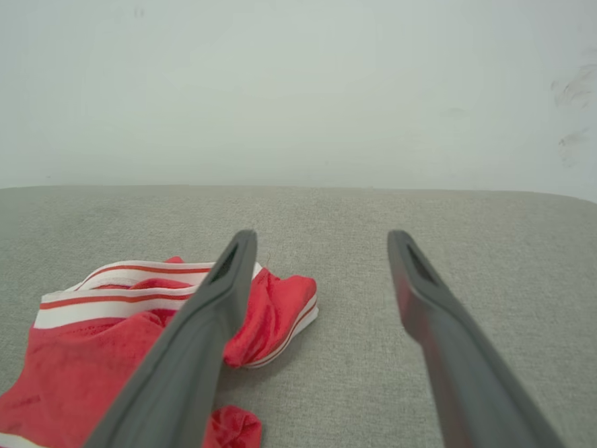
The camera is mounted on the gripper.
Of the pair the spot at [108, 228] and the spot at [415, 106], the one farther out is the spot at [415, 106].
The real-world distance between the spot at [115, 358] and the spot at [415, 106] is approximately 22 inches.
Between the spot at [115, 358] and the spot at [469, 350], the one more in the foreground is the spot at [469, 350].
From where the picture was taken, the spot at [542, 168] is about 23 inches away.
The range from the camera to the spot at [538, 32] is 19 inches.
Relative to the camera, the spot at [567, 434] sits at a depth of 8 inches.
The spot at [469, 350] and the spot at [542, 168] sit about 27 inches from each other.
